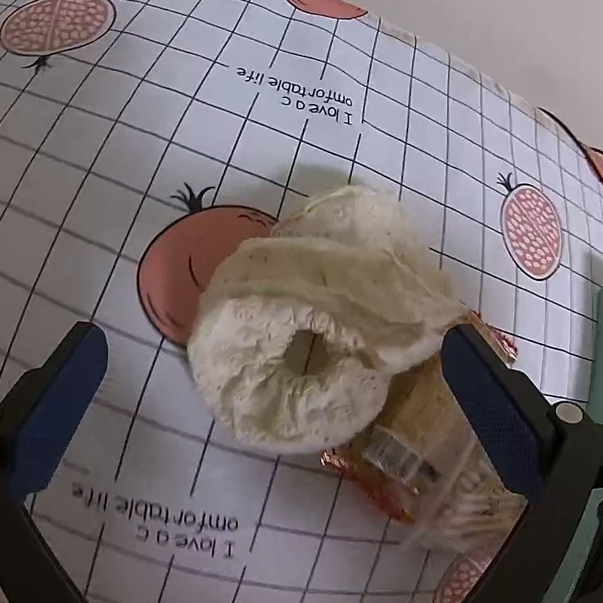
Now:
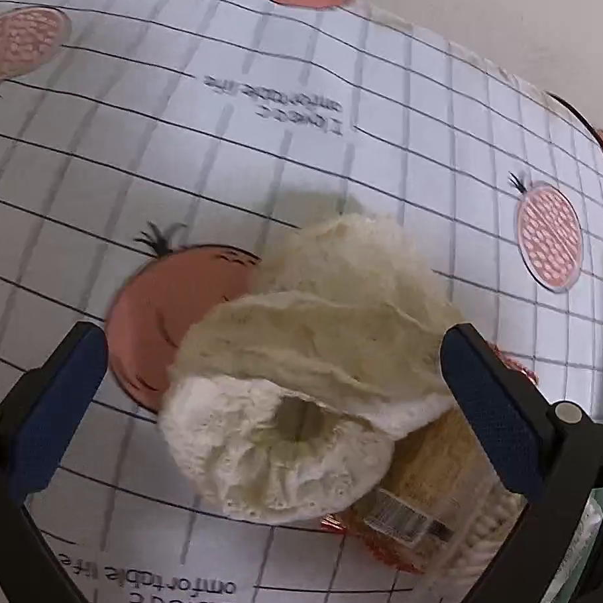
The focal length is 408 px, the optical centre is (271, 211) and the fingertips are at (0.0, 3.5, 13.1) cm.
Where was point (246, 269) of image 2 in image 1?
[266, 228]
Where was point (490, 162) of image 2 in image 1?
[481, 162]
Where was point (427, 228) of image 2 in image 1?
[422, 211]
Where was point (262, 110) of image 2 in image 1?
[284, 99]
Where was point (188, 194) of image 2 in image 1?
[218, 162]
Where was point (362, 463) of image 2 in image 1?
[362, 397]
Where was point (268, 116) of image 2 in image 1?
[289, 104]
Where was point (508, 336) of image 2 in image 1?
[491, 311]
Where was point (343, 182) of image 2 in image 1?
[350, 164]
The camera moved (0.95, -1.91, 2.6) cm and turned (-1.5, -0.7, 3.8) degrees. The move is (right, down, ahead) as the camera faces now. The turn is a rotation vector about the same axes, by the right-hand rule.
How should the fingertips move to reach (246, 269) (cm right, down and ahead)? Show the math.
Match in image 1: (266, 228)
Lens distortion: small
Without the rotation = (266, 228) rotated by (1.5, 0.7, -3.8) degrees = (272, 217)
Parallax in y = 217 - 269 = -52 px
Pixels from centre = 217 - 211 = 6 px
Depth = (focal length × move down - pixels from centre × move ahead) / parallax = (408 × (-1.91) - 6 × 2.6) / (-52) = (-779.28 - 15.6) / (-52) = -794.88 / (-52) = 15.3 cm
Right of the camera = (x - centre x) × depth / focal length = (246 - 271) × 15.3 / 408 = -0.9 cm
Down from the camera = (y - centre y) × depth / focal length = (269 - 211) × 15.3 / 408 = 2.2 cm
From the fingertips = (right, down, depth) - fingertips = (-0.9, 2.2, 15.3) - (0.0, 3.5, 13.1) = (-0.9, -1.3, 2.2) cm
Is that point where the fingertips would close? no
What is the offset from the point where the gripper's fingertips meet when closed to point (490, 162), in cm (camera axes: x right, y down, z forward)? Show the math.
Match in image 1: (481, 162)
Lens distortion: too large to triangulate
Estimated depth ≈ 20.5 cm
Right of the camera ≈ 12.4 cm
Down from the camera ≈ -2.7 cm
From the fingertips = (right, down, depth) - fingertips = (12.4, -2.7, 20.5) - (0.0, 3.5, 13.1) = (12.4, -6.2, 7.4) cm
Is that point where the fingertips would close? no
